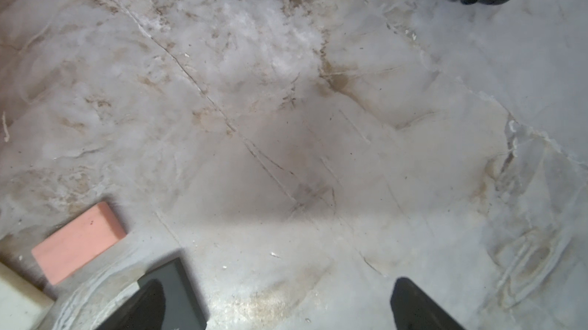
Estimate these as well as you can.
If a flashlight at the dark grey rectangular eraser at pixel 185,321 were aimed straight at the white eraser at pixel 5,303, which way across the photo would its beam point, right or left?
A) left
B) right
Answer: A)
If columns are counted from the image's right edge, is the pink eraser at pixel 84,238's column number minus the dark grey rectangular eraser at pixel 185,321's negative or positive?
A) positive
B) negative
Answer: A)
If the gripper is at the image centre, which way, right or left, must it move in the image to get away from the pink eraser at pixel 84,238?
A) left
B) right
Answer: B)
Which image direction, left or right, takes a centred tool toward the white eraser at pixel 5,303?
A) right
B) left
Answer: B)
